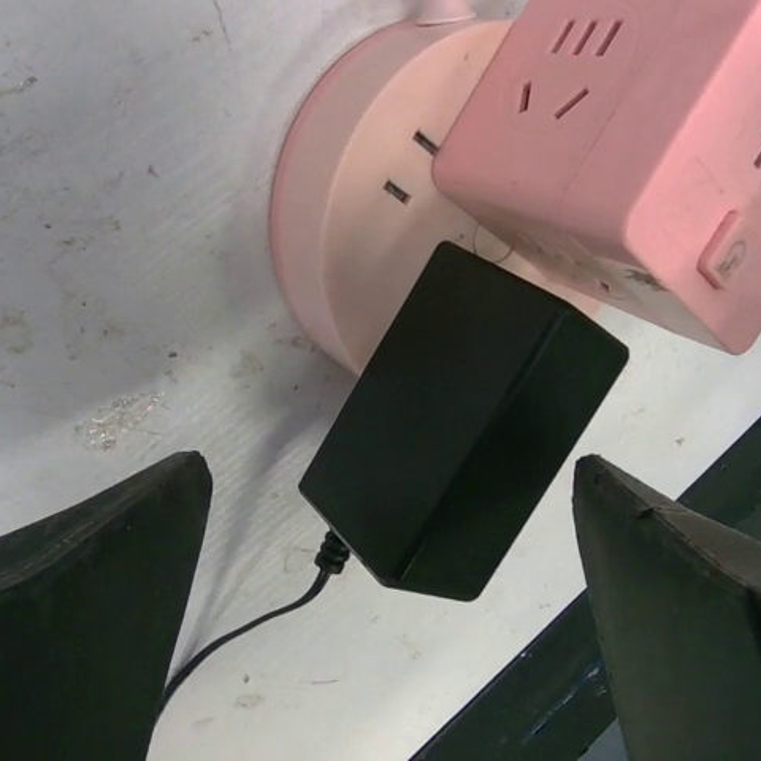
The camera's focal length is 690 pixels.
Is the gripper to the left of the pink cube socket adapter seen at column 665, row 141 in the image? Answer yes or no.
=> yes
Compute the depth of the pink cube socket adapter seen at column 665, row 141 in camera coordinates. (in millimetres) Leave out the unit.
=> 113
